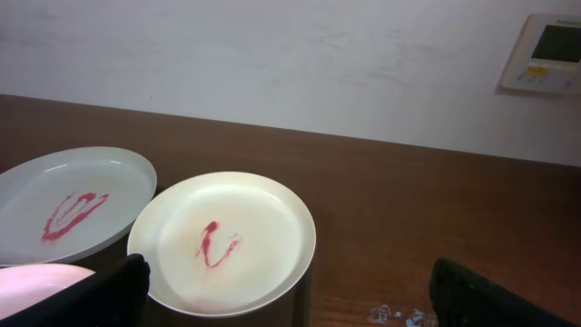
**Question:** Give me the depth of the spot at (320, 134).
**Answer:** About 62.7 cm

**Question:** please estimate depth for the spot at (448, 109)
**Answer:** About 58.8 cm

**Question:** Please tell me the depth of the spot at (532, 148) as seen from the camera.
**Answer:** About 60.9 cm

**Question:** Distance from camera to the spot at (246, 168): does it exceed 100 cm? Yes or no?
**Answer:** No

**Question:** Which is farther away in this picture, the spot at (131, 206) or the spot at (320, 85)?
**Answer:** The spot at (320, 85)

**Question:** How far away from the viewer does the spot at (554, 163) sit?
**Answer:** About 61.6 cm

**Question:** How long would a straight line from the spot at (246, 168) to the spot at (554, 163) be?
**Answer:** About 64.5 cm

